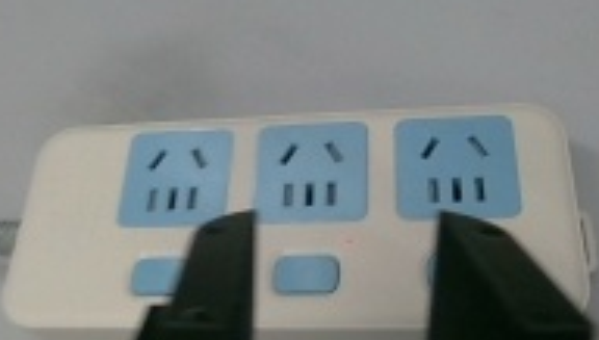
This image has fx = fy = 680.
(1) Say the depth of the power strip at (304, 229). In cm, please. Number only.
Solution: 19.2
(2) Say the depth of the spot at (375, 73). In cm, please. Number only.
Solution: 25.3
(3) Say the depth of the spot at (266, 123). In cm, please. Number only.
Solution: 21.3
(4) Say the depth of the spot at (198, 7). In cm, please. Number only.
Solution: 28.5
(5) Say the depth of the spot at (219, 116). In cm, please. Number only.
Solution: 25.4
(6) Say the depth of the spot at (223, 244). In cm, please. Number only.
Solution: 10.0
